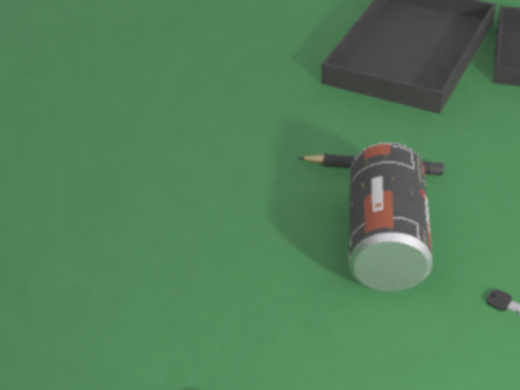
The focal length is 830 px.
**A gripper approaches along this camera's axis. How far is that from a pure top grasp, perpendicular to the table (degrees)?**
49

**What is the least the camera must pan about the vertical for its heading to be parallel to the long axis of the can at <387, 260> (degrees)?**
6

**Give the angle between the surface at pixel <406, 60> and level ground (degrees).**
0

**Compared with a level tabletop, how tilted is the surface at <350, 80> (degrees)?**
90

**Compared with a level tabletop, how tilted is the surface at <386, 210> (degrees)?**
9

